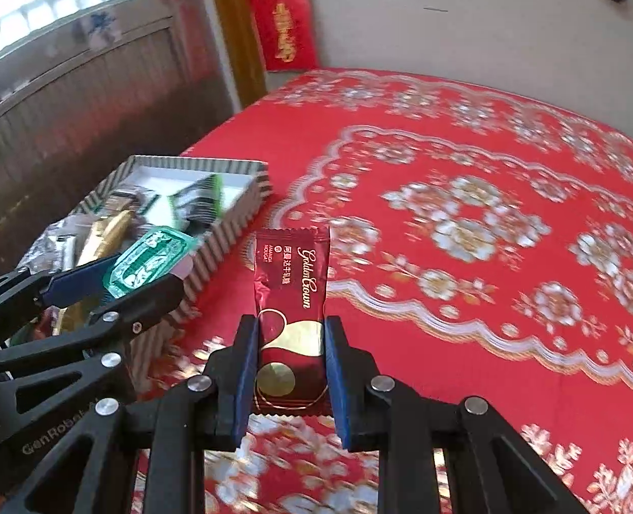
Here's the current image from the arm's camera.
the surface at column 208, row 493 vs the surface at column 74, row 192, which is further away surface at column 74, row 192
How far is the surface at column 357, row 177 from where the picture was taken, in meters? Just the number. 0.328
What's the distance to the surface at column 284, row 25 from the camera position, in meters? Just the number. 0.600
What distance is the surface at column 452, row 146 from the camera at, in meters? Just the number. 0.358
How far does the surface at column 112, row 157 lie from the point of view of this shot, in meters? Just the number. 0.496
